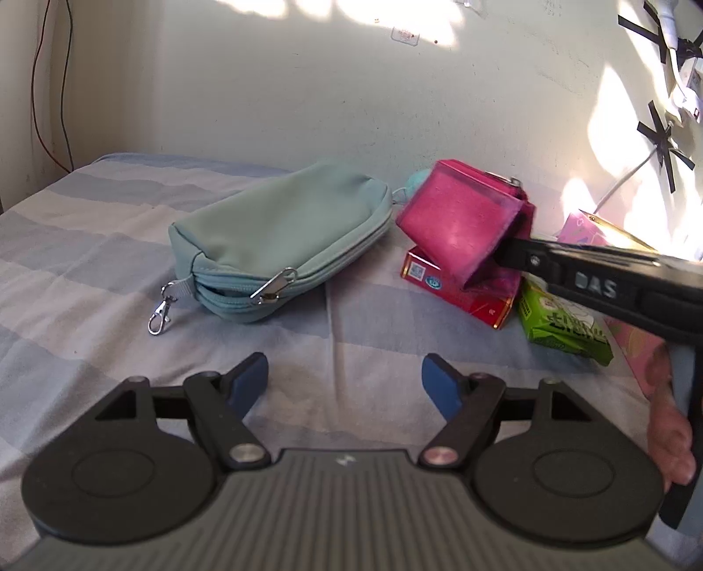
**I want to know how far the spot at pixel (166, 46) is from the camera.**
roughly 31.7 cm

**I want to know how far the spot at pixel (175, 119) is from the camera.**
roughly 38.5 cm

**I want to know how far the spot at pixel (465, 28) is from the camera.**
roughly 30.3 cm

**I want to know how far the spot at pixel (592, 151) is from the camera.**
roughly 38.0 cm

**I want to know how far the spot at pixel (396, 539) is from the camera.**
roughly 3.8 cm

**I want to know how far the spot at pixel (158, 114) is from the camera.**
roughly 37.8 cm

